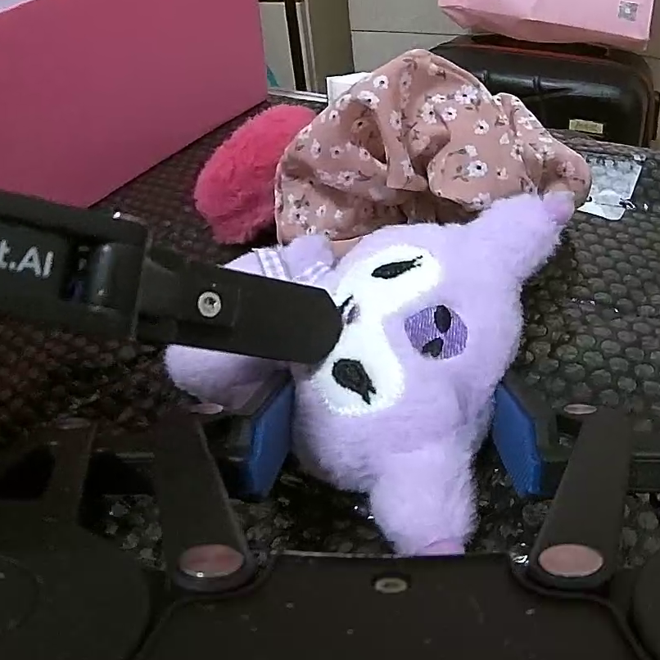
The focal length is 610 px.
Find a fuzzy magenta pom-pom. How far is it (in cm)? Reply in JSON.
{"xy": [236, 184], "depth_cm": 23.0}
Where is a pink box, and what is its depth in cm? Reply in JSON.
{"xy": [54, 80], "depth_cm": 24.5}
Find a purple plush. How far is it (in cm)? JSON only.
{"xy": [391, 421], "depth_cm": 13.1}
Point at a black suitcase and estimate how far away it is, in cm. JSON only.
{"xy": [595, 92], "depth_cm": 77.7}
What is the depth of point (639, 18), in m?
0.744
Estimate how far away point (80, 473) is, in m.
0.071
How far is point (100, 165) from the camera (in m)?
0.286
